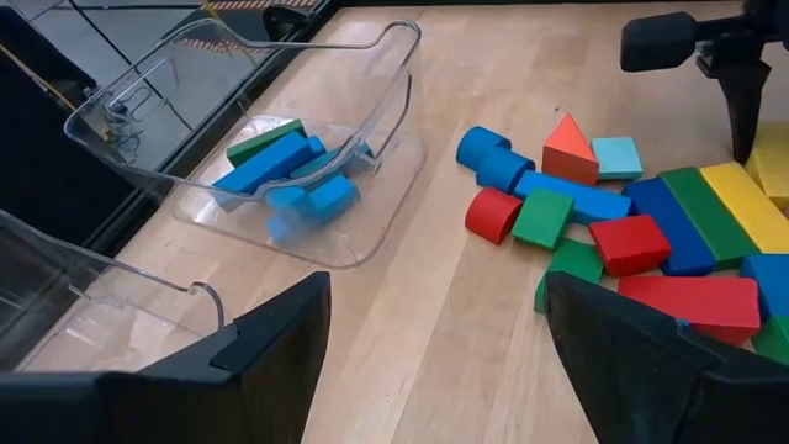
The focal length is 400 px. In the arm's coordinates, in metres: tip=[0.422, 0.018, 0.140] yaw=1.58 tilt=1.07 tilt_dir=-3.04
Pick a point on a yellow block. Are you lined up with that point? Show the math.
Yellow block: pixel (760, 217)
Spot straight below the gripper: (460, 428)
Error right in the image ~ 0.191 m
Error up in the image ~ 0.103 m
Image right, in the arm's axes = (cos(yaw), sin(yaw)) = (cos(1.58), sin(1.58)) = (-0.009, 1.000)
Image up, in the arm's axes = (-sin(yaw), cos(yaw)) = (-1.000, -0.009)
Move = error right * image right + error up * image up = 0.191 * (-0.009, 1.000) + 0.103 * (-1.000, -0.009) = (-0.105, 0.190) m
New position = tip + move = (0.422, 0.018) + (-0.105, 0.190) = (0.317, 0.208) m
Distance to move = sqrt((-0.105)**2 + 0.190**2) = 0.217 m
Lined up (within 0.02 m)? 0.217 >= 0.02, so no
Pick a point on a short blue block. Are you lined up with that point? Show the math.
Short blue block: pixel (481, 139)
Spot straight below the gripper: (460, 428)
Error right in the image ~ 0.038 m
Error up in the image ~ 0.204 m
Image right, in the arm's axes = (cos(yaw), sin(yaw)) = (cos(1.58), sin(1.58)) = (-0.009, 1.000)
Image up, in the arm's axes = (-sin(yaw), cos(yaw)) = (-1.000, -0.009)
Move = error right * image right + error up * image up = 0.038 * (-0.009, 1.000) + 0.204 * (-1.000, -0.009) = (-0.204, 0.036) m
New position = tip + move = (0.422, 0.018) + (-0.204, 0.036) = (0.218, 0.054) m
Distance to move = sqrt((-0.204)**2 + 0.036**2) = 0.207 m
Lined up (within 0.02 m)? 0.207 >= 0.02, so no
